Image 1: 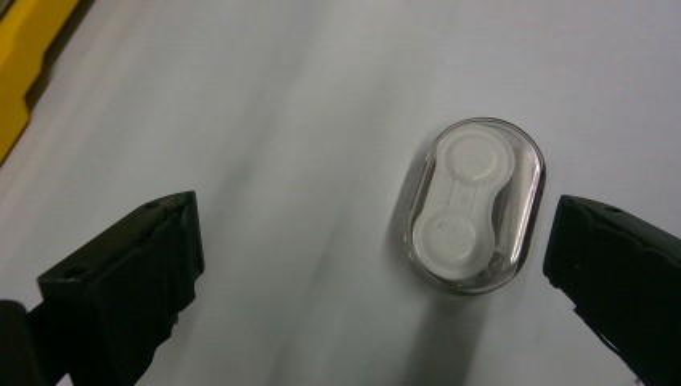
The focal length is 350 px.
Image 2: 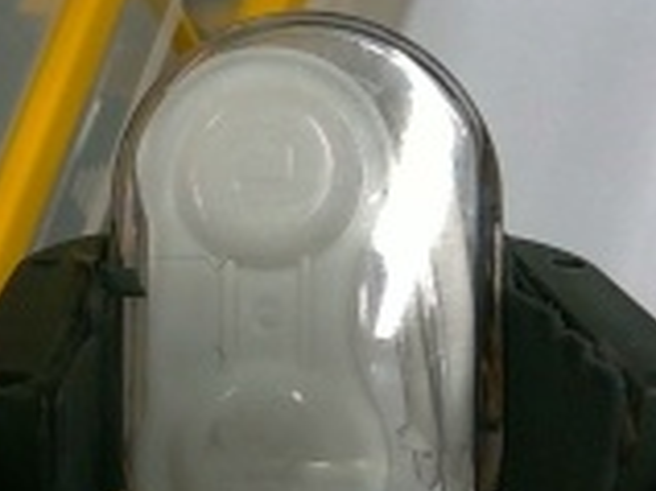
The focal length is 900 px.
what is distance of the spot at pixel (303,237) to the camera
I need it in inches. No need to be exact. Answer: roughly 3 in
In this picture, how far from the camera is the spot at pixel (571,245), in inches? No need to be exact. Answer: roughly 11 in
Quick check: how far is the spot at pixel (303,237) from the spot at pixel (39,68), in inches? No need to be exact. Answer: roughly 5 in
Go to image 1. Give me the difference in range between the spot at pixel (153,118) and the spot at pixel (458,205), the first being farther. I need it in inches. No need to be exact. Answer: roughly 2 in
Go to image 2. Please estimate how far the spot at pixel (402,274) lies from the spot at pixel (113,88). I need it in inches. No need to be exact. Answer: roughly 6 in
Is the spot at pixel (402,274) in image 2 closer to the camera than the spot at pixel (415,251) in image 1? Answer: yep
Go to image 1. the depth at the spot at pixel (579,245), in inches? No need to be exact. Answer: roughly 3 in
